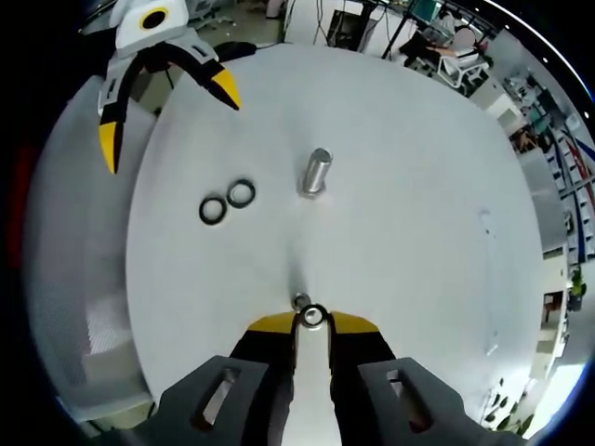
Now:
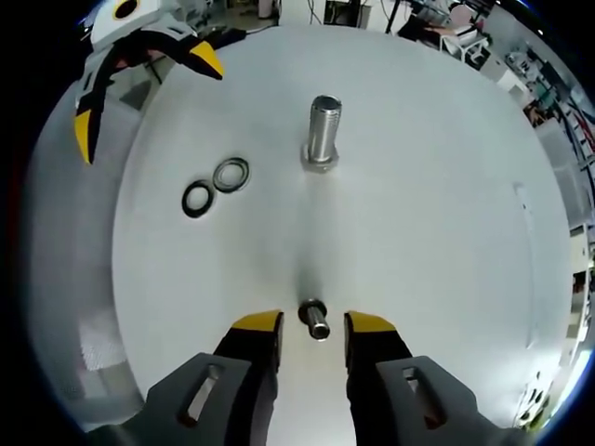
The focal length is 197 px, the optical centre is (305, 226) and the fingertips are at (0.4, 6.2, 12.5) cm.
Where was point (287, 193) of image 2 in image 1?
[285, 214]
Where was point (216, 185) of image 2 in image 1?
[228, 200]
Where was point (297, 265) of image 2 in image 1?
[290, 272]
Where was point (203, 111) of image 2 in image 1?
[216, 129]
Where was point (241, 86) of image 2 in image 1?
[251, 110]
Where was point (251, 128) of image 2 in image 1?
[259, 153]
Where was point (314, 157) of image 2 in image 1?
[307, 188]
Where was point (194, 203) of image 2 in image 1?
[209, 213]
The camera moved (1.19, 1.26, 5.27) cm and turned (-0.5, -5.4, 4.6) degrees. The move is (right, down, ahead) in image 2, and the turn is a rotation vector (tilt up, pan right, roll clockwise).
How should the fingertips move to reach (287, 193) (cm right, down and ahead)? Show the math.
Same point in image 1: (285, 214)
Lens distortion: small
Without the rotation = (285, 214) rotated by (0.5, 5.4, -4.6) degrees = (303, 213)
Parallax in y = 213 - 193 = 20 px
Pixels from centre = 213 - 226 = -13 px
Depth = (focal length * move down - pixels from centre * move ahead) / parallax = (197 * 1.26 - (-13) * 5.27) / 20 = (248.22 - (-68.51)) / 20 = 316.73 / 20 = 15.8 cm
Right of the camera = (x - centre x) * depth / focal length = (287 - 305) * 15.8 / 197 = -1.4 cm
Down from the camera = (y - centre y) * depth / focal length = (193 - 226) * 15.8 / 197 = -2.6 cm
From the fingertips = (right, down, depth) - fingertips = (-1.4, -2.6, 15.8) - (0.4, 6.2, 12.5) = (-1.8, -8.8, 3.3) cm
Would closing now pinch that exact spot? no
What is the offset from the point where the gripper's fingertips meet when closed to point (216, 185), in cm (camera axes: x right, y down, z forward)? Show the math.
Same point in image 1: (228, 200)
Lens distortion: too large to triangulate
Depth by eye: about 15.8 cm
Right of the camera: about -7.9 cm
Down from the camera: about -3.7 cm
From the fingertips = (right, down, depth) - fingertips = (-7.9, -3.7, 15.8) - (0.4, 6.2, 12.5) = (-8.3, -9.9, 3.3) cm
Would closing now pinch that exact spot? no
